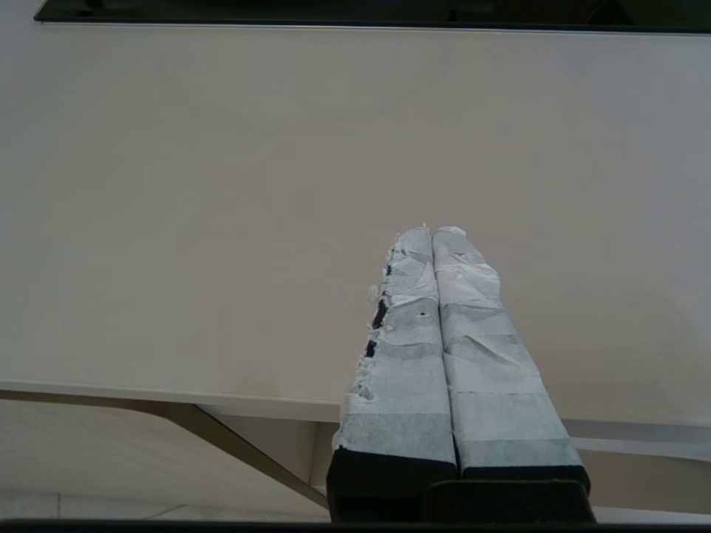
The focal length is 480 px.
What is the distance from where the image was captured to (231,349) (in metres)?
0.224

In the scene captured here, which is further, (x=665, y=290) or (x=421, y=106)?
(x=421, y=106)

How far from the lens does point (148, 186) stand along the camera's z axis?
0.285m

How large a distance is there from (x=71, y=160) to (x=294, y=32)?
0.574 ft

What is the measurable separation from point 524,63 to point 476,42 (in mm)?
39

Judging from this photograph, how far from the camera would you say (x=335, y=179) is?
27.9 cm

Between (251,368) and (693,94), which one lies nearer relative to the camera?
(251,368)

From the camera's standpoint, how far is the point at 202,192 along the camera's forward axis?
0.917 ft

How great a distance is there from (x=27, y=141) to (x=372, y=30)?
240mm

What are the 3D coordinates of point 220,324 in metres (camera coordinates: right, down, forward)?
(-0.063, 0.027, 0.231)

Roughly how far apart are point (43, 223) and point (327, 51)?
0.210m

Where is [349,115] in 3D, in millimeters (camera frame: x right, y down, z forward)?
(-4, -95, 307)

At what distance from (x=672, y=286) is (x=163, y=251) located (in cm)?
25.9

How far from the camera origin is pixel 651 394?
0.197 metres

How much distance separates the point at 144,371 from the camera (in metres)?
0.220

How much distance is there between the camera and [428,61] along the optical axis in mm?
333

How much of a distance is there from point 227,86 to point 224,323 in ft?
0.586

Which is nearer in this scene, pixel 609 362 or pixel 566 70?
pixel 609 362

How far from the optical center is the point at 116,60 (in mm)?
354

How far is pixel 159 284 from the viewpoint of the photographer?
0.248 meters

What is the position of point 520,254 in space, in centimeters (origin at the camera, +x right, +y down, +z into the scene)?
(8.5, -0.6, 24.2)
